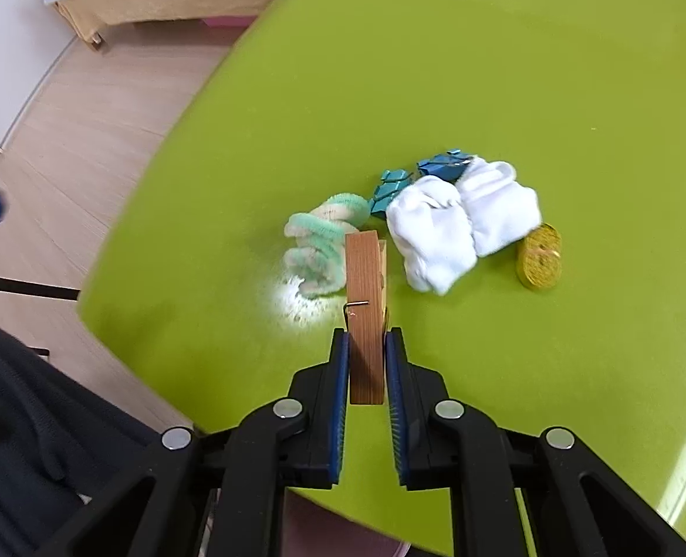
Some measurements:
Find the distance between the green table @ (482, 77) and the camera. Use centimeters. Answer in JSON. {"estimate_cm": 18.9}
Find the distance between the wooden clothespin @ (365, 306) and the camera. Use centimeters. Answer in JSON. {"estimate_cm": 12.3}
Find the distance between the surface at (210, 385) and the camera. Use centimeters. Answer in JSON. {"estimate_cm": 17.8}
